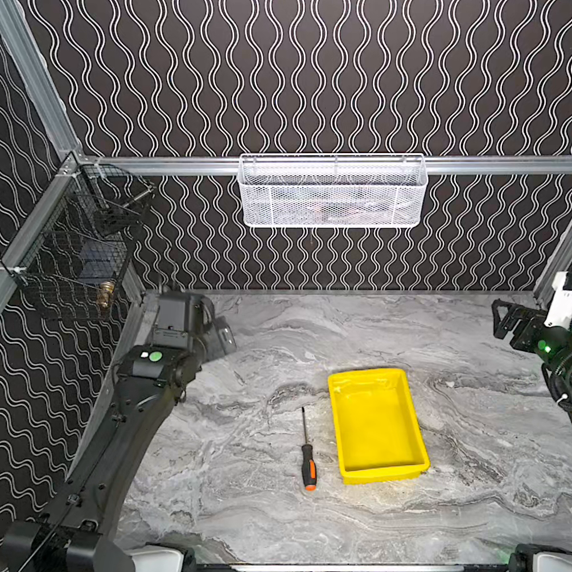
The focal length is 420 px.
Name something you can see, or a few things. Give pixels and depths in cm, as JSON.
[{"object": "white wire mesh basket", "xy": [346, 191], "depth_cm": 61.6}, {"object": "black wire basket", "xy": [75, 263], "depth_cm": 95.8}]
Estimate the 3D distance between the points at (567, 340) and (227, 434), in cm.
69.4
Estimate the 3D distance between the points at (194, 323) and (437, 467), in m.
0.605
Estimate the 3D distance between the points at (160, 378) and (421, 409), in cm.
65.2
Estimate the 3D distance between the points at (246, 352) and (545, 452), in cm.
73.3
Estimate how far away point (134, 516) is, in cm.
84.3
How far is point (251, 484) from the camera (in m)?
0.883
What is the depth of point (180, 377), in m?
0.547
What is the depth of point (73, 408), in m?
0.962
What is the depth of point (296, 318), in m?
1.187
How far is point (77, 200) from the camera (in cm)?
98.8
